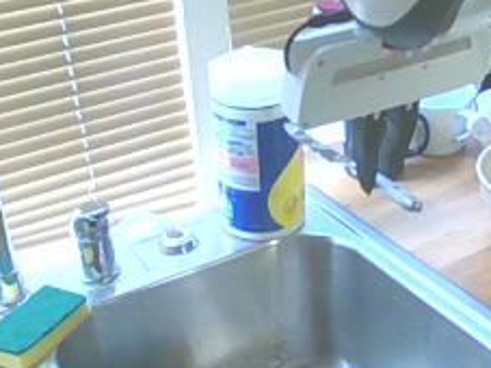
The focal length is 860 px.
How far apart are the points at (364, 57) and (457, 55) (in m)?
0.102
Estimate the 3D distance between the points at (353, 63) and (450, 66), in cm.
10.5
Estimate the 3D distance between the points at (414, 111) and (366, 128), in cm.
5.0
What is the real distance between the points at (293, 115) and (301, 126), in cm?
1.3
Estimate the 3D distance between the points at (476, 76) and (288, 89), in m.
0.186
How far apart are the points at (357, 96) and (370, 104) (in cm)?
1.8
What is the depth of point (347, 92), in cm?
70.2
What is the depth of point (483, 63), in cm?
76.0
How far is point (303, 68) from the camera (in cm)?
67.4
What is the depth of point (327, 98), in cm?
69.6
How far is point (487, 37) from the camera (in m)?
0.739
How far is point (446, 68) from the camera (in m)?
0.744
